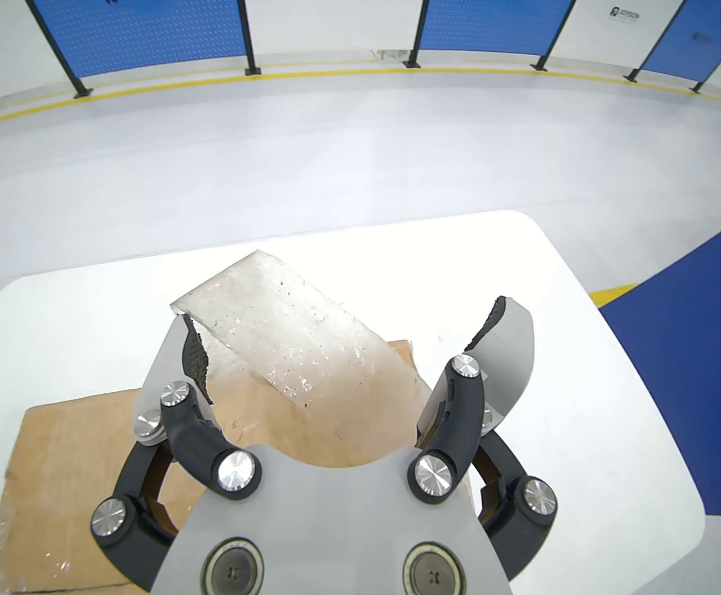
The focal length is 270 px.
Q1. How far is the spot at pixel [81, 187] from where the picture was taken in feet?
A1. That's 4.9 feet.

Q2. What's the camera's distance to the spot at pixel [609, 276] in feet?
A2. It's roughly 4.3 feet from the lens.

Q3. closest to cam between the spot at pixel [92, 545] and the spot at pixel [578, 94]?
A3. The spot at pixel [92, 545], I think.

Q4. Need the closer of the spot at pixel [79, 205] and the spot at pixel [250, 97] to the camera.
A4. the spot at pixel [79, 205]

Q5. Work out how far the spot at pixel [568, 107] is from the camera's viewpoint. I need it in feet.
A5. Depth: 7.1 feet.

